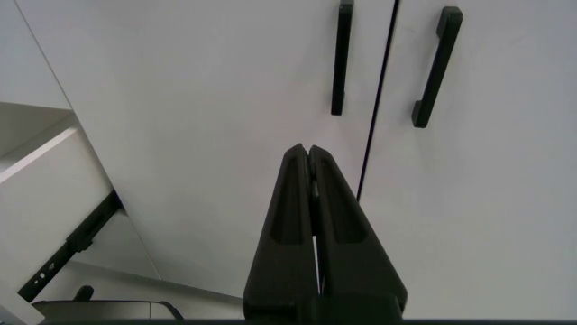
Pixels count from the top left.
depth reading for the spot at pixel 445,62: 25 centimetres
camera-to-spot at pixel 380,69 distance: 28 centimetres
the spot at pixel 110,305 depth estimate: 50 centimetres
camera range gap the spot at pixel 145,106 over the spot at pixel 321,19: 10 centimetres
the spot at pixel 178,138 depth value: 38 centimetres
